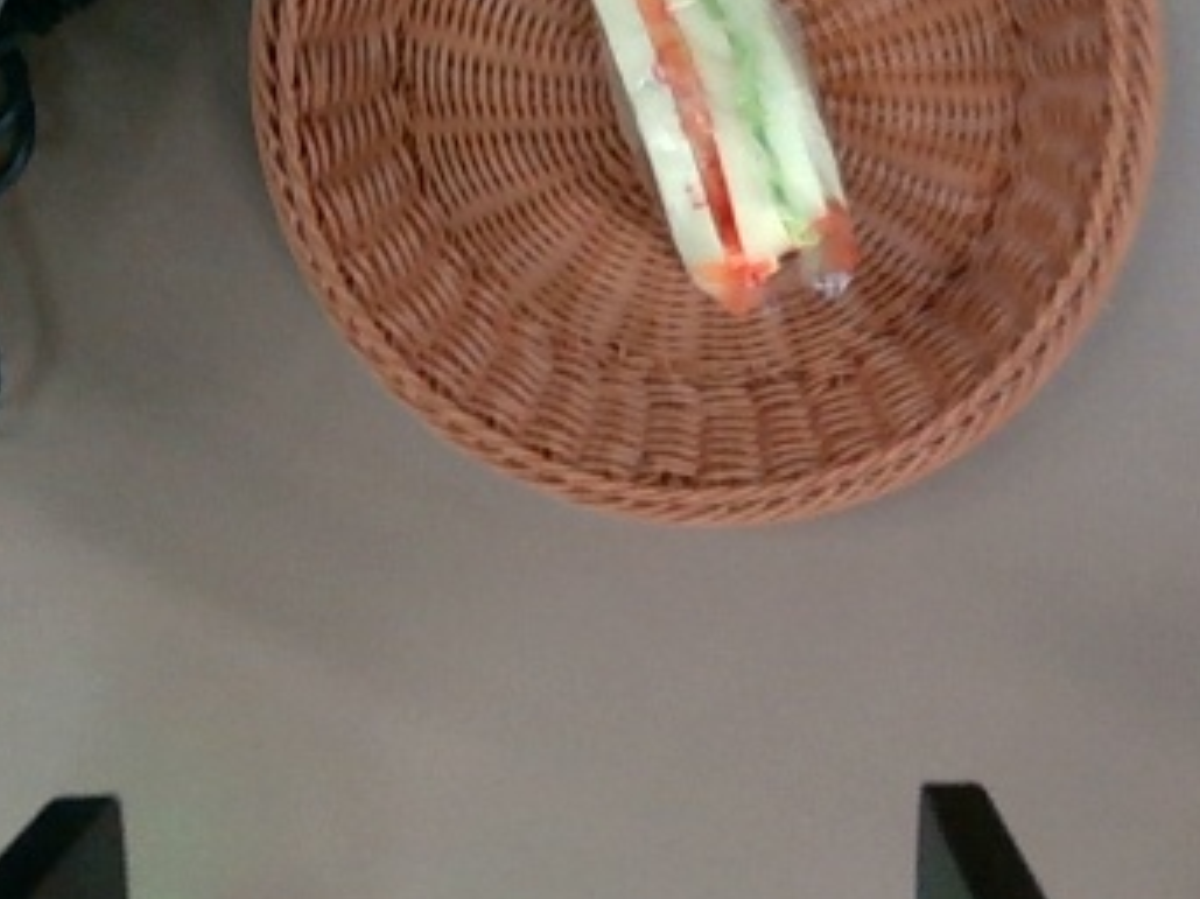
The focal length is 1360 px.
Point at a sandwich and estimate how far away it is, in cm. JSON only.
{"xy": [708, 78], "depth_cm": 39.3}
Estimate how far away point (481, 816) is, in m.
0.615
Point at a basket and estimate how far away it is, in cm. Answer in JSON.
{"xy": [428, 194], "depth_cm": 49.9}
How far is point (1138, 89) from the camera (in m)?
0.422
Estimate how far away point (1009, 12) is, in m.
0.461
